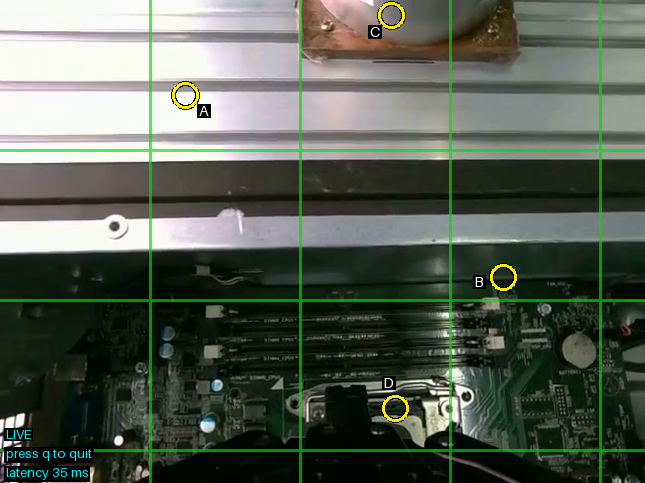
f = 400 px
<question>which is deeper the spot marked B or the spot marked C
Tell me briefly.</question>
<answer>the spot marked C</answer>
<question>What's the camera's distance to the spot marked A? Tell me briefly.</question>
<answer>Looks like 0.269 meters.</answer>
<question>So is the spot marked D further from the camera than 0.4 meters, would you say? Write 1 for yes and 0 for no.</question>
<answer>0</answer>
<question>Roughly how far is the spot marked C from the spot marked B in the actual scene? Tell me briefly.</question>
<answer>Around 0.186 meters, point to point.</answer>
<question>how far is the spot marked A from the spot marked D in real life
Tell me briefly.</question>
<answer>Roughly 0.237 meters.</answer>
